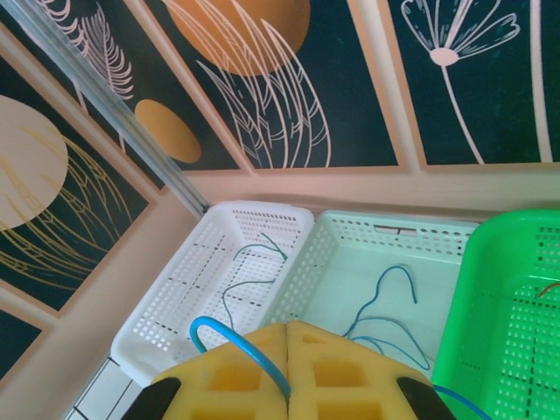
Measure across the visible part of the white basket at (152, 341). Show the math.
Physical size ~ 35.4 cm
Edge pixels: (144, 385), (280, 204)
Size in the image = sqrt((280 - 144)**2 + (385 - 204)**2) = 226 px
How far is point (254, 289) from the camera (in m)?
0.66
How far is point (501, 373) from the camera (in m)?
0.40
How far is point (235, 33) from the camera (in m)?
0.49
